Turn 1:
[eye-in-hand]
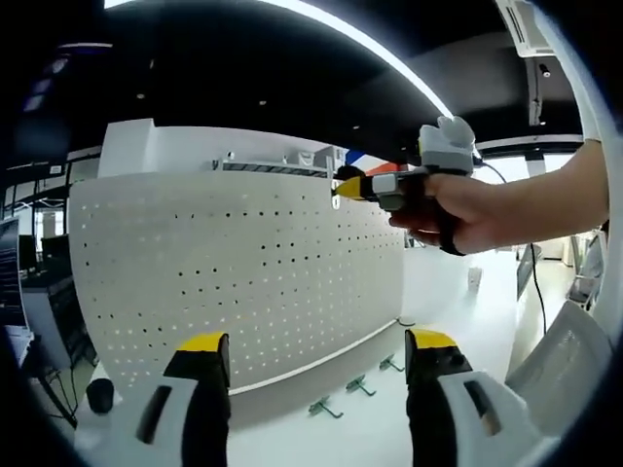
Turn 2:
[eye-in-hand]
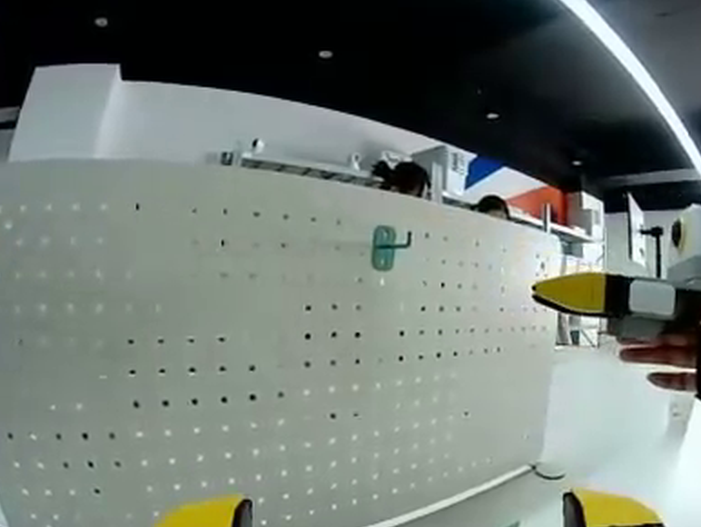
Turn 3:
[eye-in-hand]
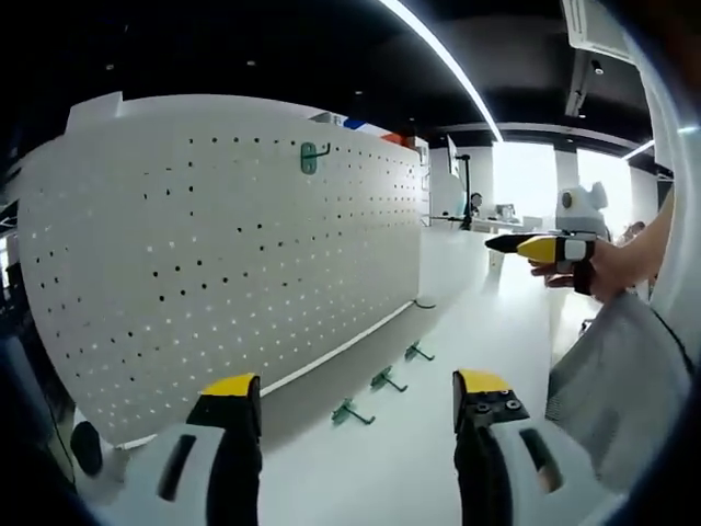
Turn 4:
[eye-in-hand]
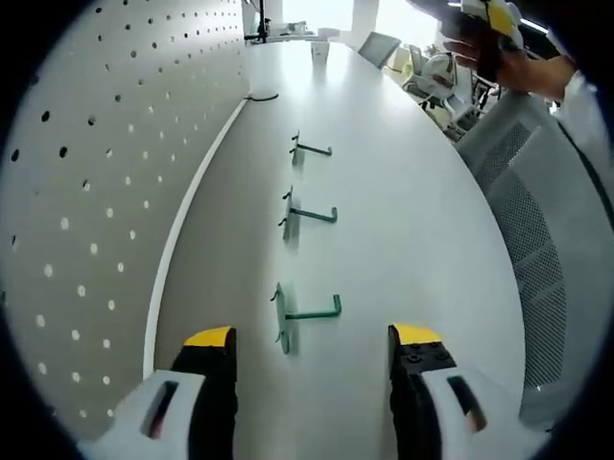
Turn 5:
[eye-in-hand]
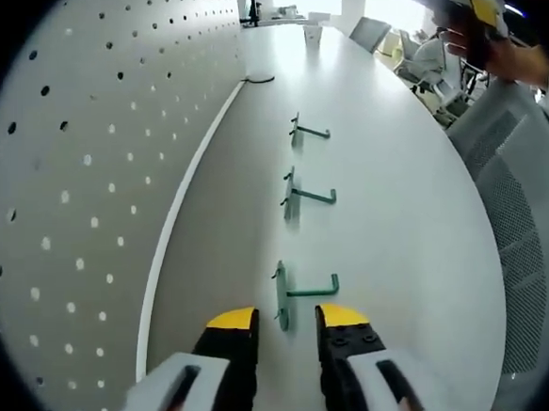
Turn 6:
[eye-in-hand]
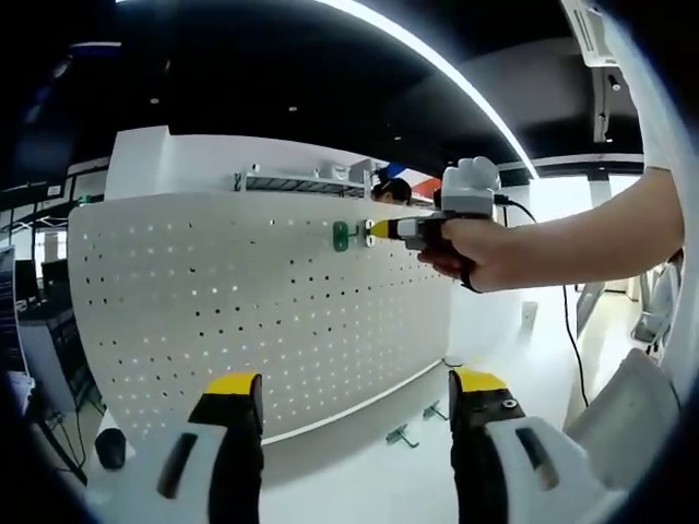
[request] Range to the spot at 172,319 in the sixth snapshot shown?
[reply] 202 mm
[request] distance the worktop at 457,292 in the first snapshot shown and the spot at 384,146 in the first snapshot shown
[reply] 3703 mm
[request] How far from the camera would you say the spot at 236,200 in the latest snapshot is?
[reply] 243 mm
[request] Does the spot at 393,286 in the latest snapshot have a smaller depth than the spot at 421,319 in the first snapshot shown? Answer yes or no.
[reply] yes
